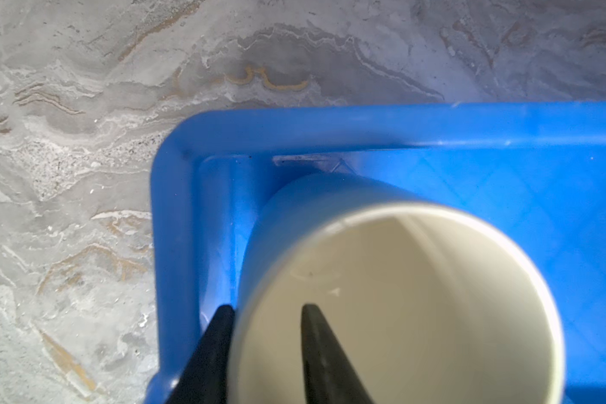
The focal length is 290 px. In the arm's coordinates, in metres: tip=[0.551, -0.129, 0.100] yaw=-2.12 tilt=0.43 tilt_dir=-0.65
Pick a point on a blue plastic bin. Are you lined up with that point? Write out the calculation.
Blue plastic bin: at (573, 174)
Spot straight below the gripper: (261, 242)
Error right in the picture ≈ 0.196 m
Error up in the picture ≈ 0.039 m
Picture right, in the arm's axes = (cos(yaw), sin(yaw)) = (cos(-2.12), sin(-2.12)) = (-0.522, -0.853)
Picture up, in the arm's axes = (-sin(yaw), cos(yaw)) = (0.853, -0.522)
Move = error right × picture right + error up × picture up = 0.196 × (-0.522, -0.853) + 0.039 × (0.853, -0.522) = (-0.069, -0.188) m
Target = tip + move = (0.551, -0.129) + (-0.069, -0.188) = (0.482, -0.317) m
Length of the move = √((-0.069)² + (-0.188)²) = 0.200 m
Lined up (within 0.02 m)? 0.200 ≥ 0.02, so no
